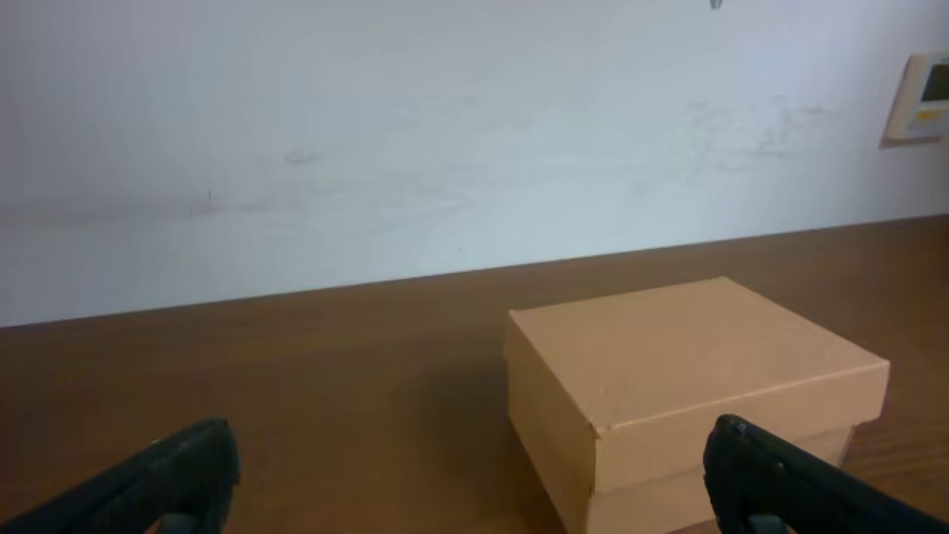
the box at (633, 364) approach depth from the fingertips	6.7 inches
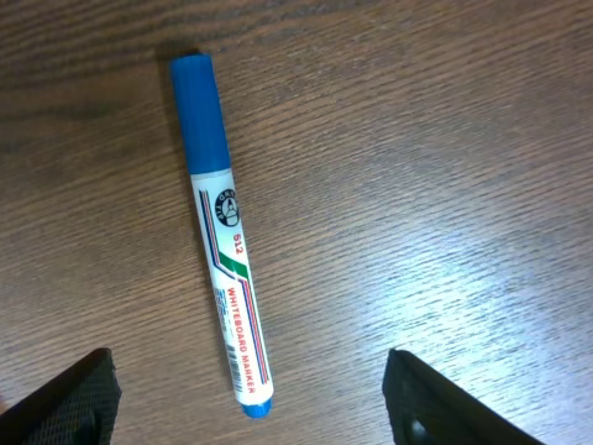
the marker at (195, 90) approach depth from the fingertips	2.6 inches
